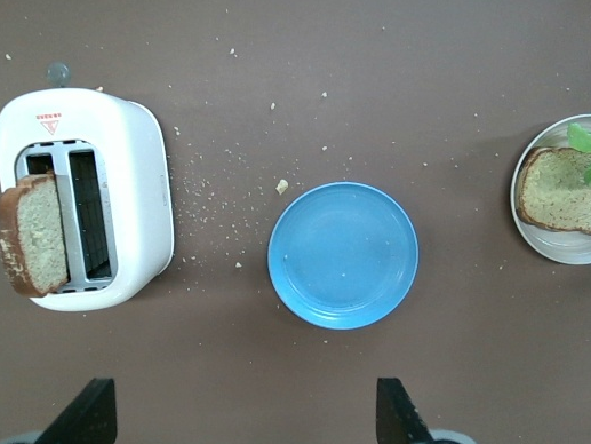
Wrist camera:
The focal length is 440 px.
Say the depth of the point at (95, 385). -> 14.0 cm from the camera.
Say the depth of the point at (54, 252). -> 41.1 cm from the camera.
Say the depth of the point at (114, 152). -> 41.8 cm from the camera.
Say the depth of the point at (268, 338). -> 62.1 cm from the camera.
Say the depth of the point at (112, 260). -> 42.9 cm from the camera.
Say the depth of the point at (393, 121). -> 59.0 cm from the camera.
